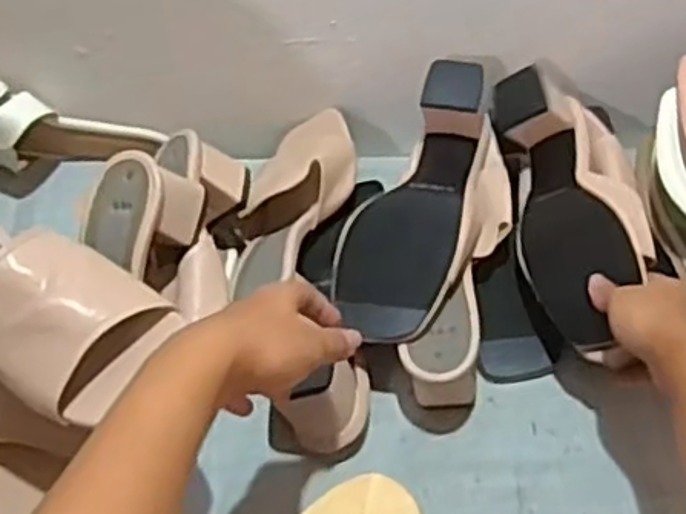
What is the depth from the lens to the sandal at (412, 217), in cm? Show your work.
Edges: (486, 70), (348, 327)
Real span across the line of sight ≈ 22.1 cm
Apparent span = √((486 − 348)² + (327 − 70)²) = 292 px
Focal length ≈ 930 px
Distance = focal length × real span ÷ apparent span = 930 × 22.1 ÷ 292 = 70.4 cm
